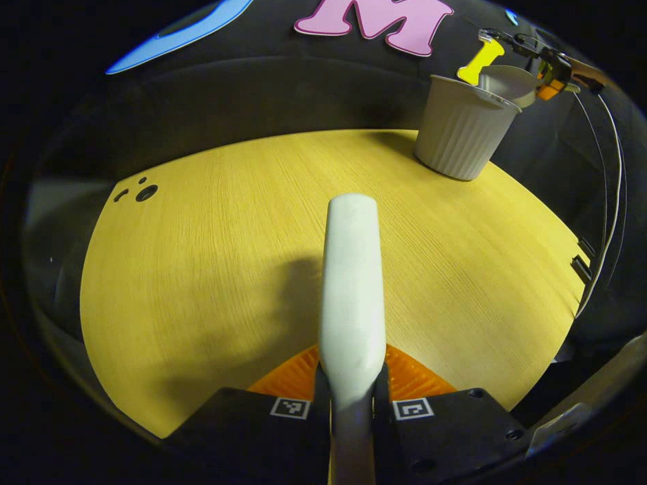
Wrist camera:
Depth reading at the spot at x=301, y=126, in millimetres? 445 millimeters
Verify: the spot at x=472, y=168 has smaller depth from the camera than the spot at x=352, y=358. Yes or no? No
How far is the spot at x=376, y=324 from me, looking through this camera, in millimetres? 107 millimeters
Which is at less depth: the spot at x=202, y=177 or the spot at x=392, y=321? The spot at x=392, y=321
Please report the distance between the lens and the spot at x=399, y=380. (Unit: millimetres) 86 millimeters
